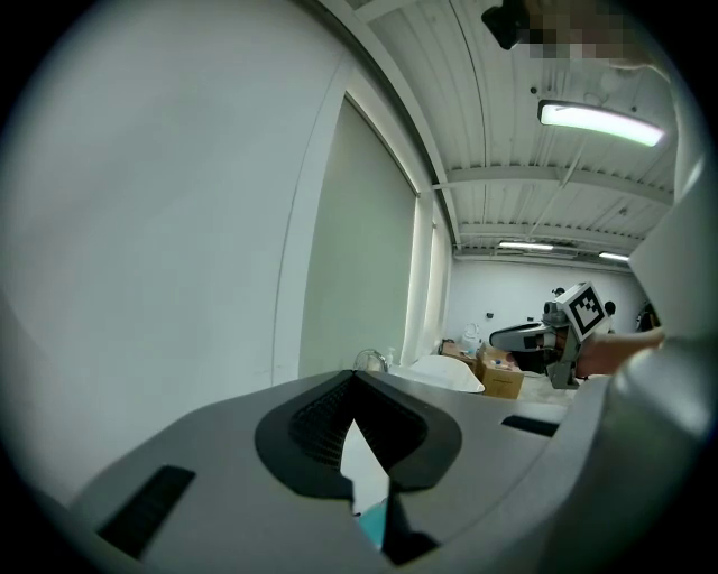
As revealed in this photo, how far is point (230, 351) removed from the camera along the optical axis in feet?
1.085

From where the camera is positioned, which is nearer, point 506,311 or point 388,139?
point 388,139

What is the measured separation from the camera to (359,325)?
103.8 cm

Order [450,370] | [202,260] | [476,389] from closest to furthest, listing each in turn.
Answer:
[202,260] → [476,389] → [450,370]

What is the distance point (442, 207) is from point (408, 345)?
2235mm

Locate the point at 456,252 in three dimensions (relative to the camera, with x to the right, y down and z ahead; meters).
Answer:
(2.497, -0.892, 3.889)

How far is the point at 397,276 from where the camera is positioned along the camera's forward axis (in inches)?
59.03

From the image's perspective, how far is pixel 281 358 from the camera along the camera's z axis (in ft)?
1.474

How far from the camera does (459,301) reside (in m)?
3.799

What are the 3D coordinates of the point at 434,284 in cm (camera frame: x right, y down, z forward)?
(123.5, -5.9, 256.4)

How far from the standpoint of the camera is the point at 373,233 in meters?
1.093

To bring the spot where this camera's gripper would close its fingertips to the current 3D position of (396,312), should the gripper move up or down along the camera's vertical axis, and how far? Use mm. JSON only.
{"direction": "down", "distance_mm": 175}

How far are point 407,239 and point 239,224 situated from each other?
5.327ft

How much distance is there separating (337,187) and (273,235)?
0.535 m

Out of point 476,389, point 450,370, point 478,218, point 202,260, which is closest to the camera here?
point 202,260

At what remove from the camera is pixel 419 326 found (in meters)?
1.744

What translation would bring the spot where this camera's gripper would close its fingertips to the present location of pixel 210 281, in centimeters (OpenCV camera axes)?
(-31.8, -6.6, 18.0)

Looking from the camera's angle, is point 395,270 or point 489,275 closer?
point 395,270

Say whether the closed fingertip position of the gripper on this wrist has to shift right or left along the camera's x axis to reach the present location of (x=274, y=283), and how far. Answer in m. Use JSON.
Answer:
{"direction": "left", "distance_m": 0.228}

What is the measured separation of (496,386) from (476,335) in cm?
212.3

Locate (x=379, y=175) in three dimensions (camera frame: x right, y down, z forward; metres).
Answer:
(0.165, -0.838, 1.116)

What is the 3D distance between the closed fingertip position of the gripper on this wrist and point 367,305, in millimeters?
990

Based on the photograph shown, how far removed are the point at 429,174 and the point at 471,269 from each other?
2.973m

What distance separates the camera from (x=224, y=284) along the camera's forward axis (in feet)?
1.039

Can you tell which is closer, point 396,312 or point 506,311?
point 396,312

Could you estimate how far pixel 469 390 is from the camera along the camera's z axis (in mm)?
1015

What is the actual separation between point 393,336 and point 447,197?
1968mm
